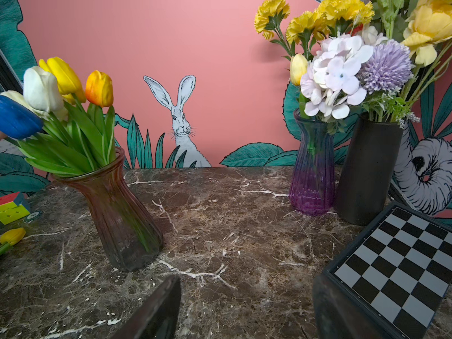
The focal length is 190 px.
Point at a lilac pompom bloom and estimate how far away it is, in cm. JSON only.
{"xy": [385, 73], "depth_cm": 23.7}
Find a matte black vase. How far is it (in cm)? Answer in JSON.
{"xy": [374, 147], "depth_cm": 33.8}
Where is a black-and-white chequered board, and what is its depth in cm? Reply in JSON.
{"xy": [398, 270], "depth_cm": 30.0}
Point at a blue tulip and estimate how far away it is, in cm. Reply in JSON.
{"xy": [22, 118], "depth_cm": 20.4}
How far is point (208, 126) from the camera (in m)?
0.655
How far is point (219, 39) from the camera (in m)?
0.526
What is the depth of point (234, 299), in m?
0.324
